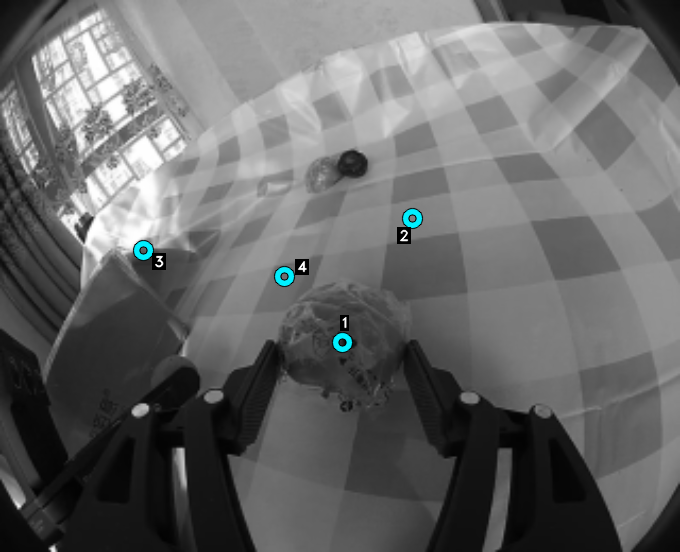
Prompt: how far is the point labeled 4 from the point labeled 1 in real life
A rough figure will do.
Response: 15 cm

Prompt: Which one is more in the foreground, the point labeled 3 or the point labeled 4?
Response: The point labeled 4

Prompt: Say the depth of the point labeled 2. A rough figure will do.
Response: 21 cm

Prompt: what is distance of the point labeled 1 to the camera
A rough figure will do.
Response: 10 cm

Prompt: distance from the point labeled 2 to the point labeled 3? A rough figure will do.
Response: 42 cm

